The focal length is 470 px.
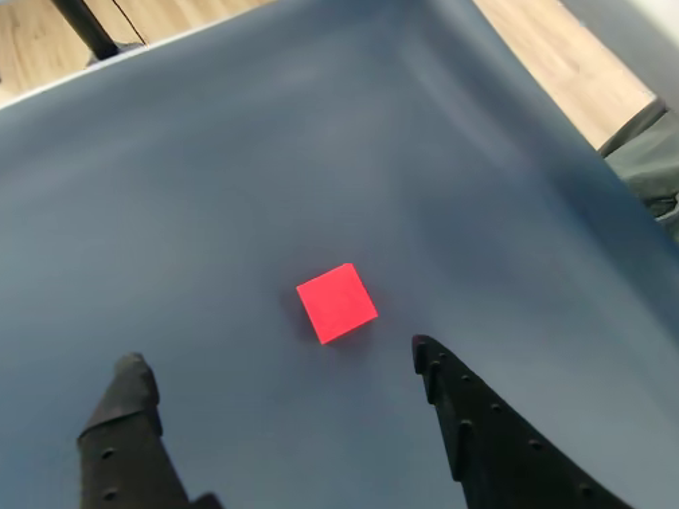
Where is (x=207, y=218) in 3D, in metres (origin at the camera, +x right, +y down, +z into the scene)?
(-0.058, -0.016, 0.210)

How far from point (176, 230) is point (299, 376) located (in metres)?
0.084

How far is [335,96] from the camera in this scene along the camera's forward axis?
231 mm

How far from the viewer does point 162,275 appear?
202 mm

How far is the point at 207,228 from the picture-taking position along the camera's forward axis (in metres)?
0.209

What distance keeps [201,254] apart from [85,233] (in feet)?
0.169

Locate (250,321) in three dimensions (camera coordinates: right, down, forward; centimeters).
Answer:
(-3.7, 2.8, 19.5)

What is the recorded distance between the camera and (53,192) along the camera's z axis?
0.706 ft

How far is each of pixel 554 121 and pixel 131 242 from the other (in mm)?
203

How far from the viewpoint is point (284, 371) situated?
0.617ft

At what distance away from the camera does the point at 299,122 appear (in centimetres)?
22.6

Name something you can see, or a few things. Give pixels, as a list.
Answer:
- cube [338,302]

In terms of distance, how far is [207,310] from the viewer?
197mm

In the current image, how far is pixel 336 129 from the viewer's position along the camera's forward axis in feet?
0.737

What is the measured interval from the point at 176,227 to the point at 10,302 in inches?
2.86
